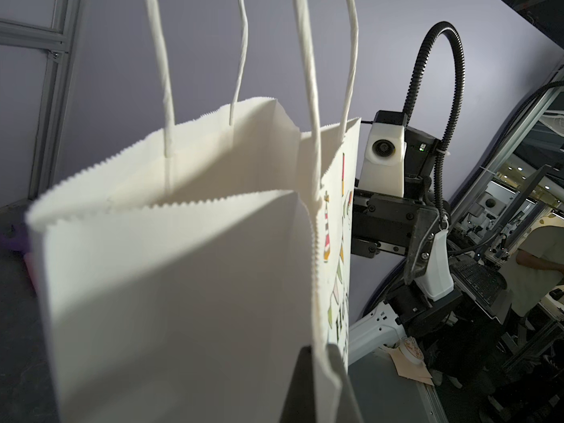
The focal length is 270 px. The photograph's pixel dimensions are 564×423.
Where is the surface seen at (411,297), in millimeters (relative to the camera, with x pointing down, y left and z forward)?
(158, -255, 504)

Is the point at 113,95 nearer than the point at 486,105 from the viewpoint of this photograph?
No

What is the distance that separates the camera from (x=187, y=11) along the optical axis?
61.0 centimetres

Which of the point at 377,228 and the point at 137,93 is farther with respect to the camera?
the point at 137,93

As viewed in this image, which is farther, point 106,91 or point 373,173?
point 106,91

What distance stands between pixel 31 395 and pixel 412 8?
96.8cm

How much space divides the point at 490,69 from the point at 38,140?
1105 mm

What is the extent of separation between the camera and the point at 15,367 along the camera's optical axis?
19.23 inches

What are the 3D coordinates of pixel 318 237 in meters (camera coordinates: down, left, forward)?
(0.009, -0.015, 0.103)

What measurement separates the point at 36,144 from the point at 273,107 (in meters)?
0.806

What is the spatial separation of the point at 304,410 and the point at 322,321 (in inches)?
1.09

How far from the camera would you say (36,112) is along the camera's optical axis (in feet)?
2.257

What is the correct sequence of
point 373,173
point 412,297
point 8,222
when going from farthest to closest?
point 8,222, point 412,297, point 373,173

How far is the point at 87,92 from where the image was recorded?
69.7 cm

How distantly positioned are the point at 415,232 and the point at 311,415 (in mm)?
196

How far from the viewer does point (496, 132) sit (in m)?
0.627

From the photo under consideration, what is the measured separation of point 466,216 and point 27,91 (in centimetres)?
109.5

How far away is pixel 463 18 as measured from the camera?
1.816 ft

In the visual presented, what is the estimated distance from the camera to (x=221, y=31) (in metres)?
0.616

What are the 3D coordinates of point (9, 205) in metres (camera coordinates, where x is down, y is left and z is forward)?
(-0.013, 0.661, 0.739)

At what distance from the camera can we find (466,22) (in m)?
0.556

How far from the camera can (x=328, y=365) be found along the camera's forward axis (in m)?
0.080

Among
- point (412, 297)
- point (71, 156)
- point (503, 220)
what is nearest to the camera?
point (412, 297)
